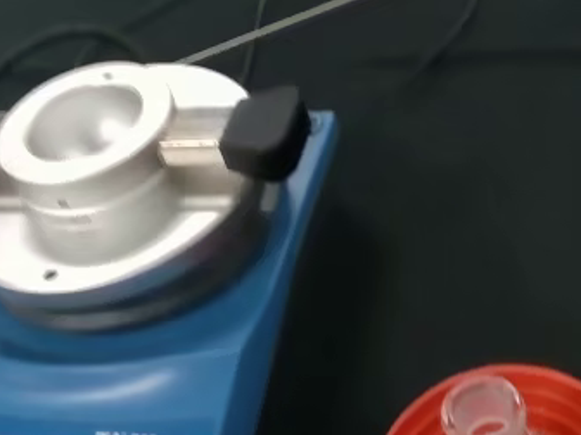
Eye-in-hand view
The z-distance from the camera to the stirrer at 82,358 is 43.8 cm.
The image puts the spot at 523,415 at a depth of 33.0 cm.
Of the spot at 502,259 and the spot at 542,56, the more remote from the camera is the spot at 542,56.
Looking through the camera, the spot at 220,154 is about 43.8 cm away.
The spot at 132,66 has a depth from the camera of 48.2 cm.
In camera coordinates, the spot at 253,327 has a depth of 43.0 cm.
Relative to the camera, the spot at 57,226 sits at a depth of 44.3 cm.
